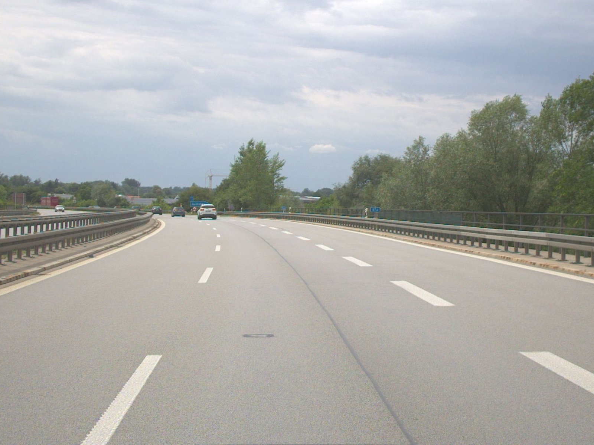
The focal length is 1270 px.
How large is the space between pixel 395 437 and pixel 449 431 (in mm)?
513

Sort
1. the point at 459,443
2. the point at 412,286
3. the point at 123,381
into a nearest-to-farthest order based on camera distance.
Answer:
1. the point at 459,443
2. the point at 123,381
3. the point at 412,286

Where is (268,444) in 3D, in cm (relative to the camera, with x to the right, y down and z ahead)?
(-18, 138, 798)

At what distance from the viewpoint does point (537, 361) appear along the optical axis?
1191 cm

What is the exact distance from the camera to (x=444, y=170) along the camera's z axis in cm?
7895

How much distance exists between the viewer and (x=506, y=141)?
77.5 metres

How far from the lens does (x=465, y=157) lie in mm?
78997

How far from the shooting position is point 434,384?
1039 centimetres

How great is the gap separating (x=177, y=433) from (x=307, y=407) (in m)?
1.26

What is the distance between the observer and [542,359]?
12001 millimetres

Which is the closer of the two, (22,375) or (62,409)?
(62,409)

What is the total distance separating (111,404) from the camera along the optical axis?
944 cm

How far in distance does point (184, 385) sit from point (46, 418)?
1736 mm

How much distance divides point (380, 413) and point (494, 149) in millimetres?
69375

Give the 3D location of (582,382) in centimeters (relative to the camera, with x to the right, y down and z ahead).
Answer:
(234, 131, 1045)

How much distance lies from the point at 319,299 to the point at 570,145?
2342 inches

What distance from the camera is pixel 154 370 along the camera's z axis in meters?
11.4

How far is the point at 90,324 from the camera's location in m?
15.7

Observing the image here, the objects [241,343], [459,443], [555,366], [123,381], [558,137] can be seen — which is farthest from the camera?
[558,137]

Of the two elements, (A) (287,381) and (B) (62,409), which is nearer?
(B) (62,409)

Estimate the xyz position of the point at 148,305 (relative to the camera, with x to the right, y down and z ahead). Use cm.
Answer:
(-219, 122, 1869)

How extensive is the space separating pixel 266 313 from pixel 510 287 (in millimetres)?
6154

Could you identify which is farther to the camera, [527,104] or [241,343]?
[527,104]
